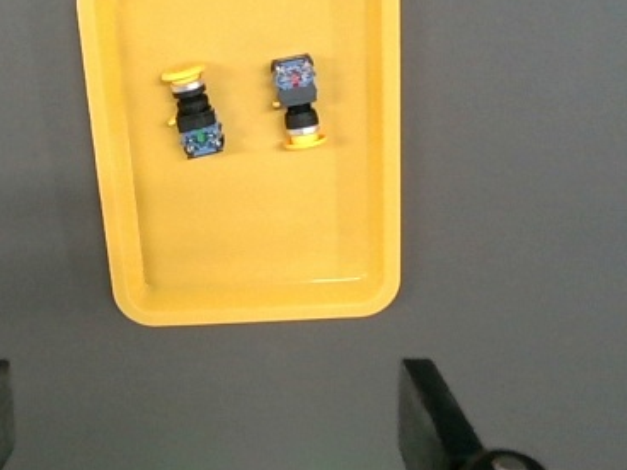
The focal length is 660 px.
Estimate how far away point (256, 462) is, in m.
0.690
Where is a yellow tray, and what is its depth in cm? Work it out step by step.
Pixel: (259, 232)
Edge pixels: (95, 145), (399, 127)
Size in pixels = √((399 - 95)² + (145 - 127)²) = 305 px
Actual size ≈ 26.4 cm
Depth = focal length × actual size / size in pixels = 660 × 26.4 / 305 = 57.1 cm
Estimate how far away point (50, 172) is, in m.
0.613
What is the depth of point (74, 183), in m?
0.615
